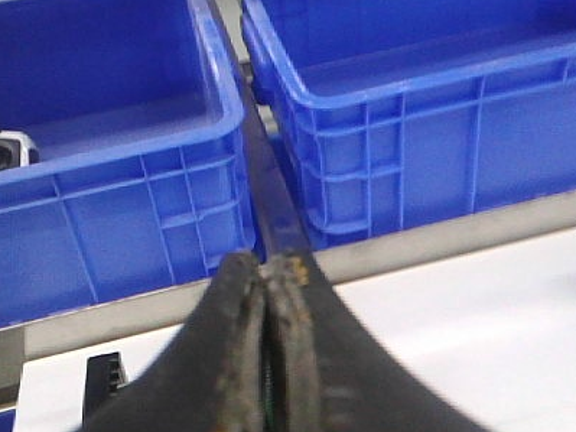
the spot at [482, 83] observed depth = 54 centimetres
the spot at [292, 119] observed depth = 59 centimetres
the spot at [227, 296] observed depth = 11 centimetres
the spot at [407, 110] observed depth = 54 centimetres
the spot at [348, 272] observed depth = 63 centimetres
